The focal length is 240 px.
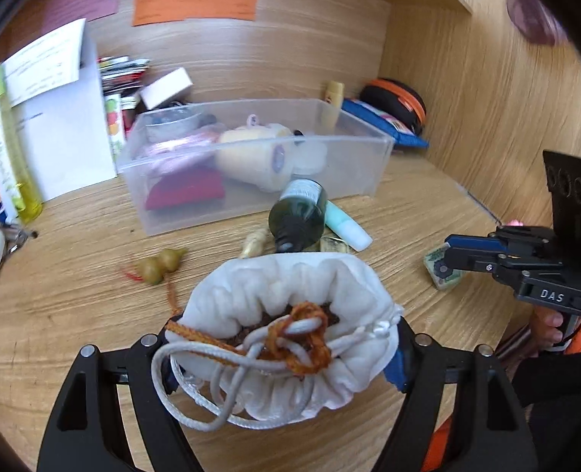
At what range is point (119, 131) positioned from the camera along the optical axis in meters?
0.22

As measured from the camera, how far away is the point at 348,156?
0.21 m

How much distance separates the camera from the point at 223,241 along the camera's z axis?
0.623 ft

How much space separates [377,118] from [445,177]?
174 millimetres

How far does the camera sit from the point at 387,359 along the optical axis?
6.5 cm

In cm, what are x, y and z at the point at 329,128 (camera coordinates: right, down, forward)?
(5.6, -15.4, 31.0)

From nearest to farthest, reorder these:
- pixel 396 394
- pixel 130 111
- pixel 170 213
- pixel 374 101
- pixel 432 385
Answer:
pixel 432 385 → pixel 396 394 → pixel 170 213 → pixel 130 111 → pixel 374 101

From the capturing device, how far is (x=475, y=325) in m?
0.15

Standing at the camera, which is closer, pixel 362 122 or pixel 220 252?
pixel 220 252

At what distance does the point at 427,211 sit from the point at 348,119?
0.518ft

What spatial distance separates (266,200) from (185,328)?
6.34 inches

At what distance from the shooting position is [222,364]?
6.5cm

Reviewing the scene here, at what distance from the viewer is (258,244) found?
173 millimetres

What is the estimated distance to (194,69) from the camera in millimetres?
296

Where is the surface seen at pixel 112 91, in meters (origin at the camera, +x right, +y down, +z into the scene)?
(-0.219, -0.177, 0.183)

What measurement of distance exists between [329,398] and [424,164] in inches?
18.28

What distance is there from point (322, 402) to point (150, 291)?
138 mm

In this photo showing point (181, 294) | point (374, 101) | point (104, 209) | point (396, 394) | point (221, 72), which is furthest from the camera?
point (374, 101)

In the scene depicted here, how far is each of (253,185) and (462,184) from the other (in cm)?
40.6

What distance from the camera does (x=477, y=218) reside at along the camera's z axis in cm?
28.0

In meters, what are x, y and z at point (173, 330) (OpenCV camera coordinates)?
(-0.040, 0.032, 0.068)

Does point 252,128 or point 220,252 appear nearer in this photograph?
point 220,252

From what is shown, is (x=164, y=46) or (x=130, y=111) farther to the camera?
(x=164, y=46)
